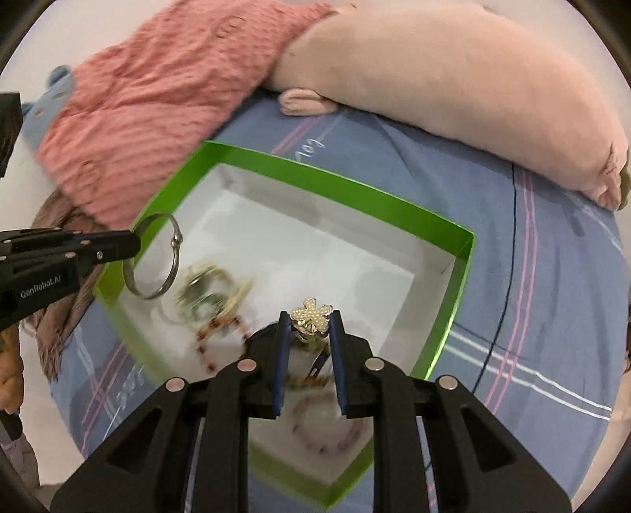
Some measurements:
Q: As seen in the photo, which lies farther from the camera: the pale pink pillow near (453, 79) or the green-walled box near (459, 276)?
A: the pale pink pillow
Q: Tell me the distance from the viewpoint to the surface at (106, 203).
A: 0.219 metres
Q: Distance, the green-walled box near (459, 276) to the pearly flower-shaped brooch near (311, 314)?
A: 0.100 metres
